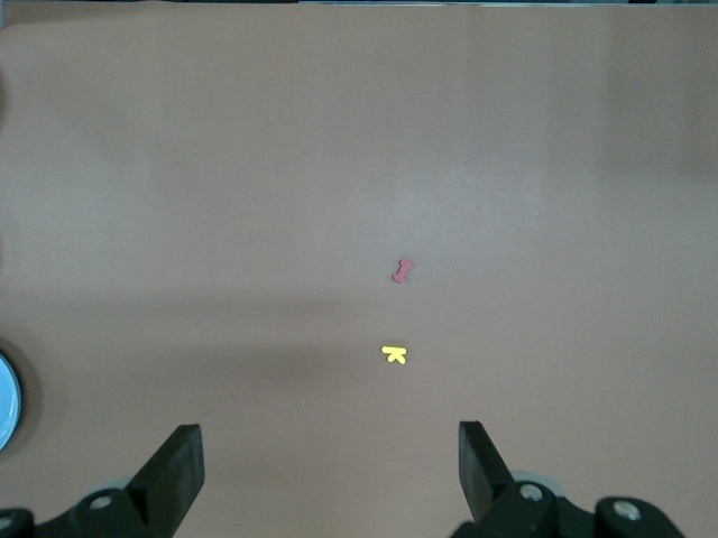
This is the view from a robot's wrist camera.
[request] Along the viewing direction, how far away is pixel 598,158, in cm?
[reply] 59.3 centimeters.
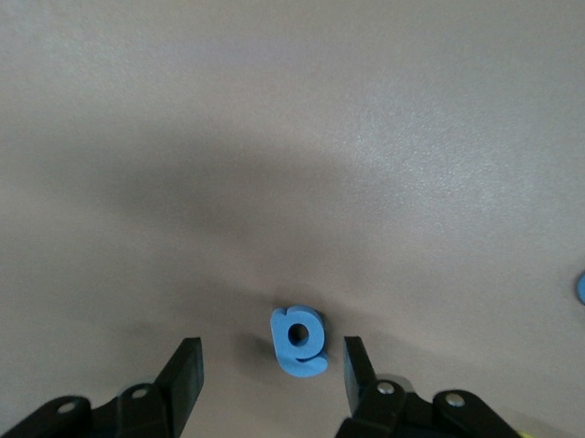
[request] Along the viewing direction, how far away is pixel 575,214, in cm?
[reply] 16.0 centimeters.
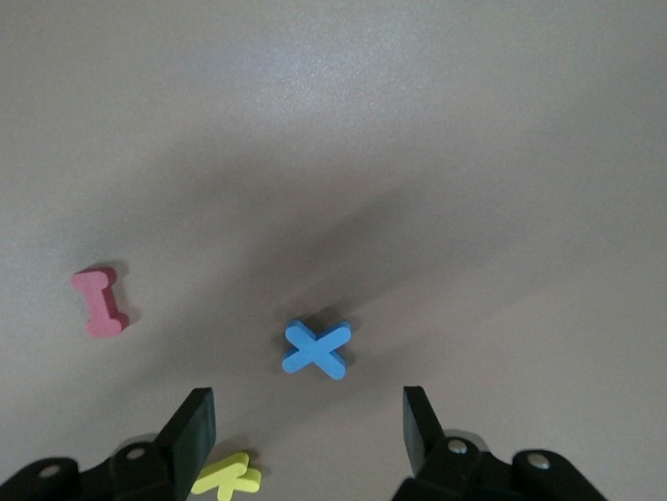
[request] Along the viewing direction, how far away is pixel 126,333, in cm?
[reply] 19.3 centimeters.
